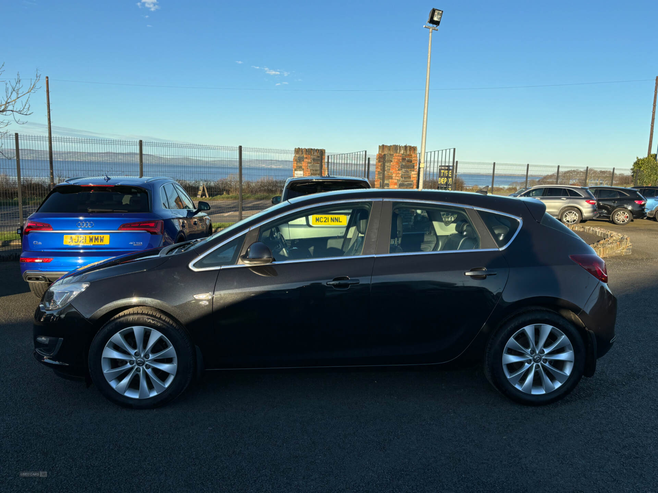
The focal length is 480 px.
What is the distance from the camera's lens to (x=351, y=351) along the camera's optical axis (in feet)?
11.8

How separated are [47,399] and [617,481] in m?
3.94

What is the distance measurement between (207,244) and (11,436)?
5.89 ft

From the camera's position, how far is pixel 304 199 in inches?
152

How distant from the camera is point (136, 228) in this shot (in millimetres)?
5777

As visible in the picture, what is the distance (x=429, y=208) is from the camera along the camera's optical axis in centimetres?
379

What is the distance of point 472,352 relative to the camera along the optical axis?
3.65 metres

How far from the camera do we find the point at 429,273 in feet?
11.7

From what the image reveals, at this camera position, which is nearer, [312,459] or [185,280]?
[312,459]

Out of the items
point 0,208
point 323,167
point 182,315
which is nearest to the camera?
point 182,315

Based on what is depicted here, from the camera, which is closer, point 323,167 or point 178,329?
point 178,329

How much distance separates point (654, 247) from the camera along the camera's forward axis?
42.0 ft

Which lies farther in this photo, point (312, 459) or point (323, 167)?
point (323, 167)

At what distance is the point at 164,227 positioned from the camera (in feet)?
20.0

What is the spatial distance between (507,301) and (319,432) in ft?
5.49

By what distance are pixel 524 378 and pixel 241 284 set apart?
227 cm

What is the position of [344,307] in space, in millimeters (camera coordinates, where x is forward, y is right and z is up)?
(3520, 113, -449)

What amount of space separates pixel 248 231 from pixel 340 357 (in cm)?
119

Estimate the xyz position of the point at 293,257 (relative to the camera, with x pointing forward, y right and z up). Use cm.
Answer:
(364, -27, -9)

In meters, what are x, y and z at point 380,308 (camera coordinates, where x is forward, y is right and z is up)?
(3.53, 0.38, -0.46)

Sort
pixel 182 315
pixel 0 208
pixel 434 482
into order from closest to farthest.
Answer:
pixel 434 482 < pixel 182 315 < pixel 0 208

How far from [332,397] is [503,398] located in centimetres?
136

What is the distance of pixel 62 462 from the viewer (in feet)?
9.34
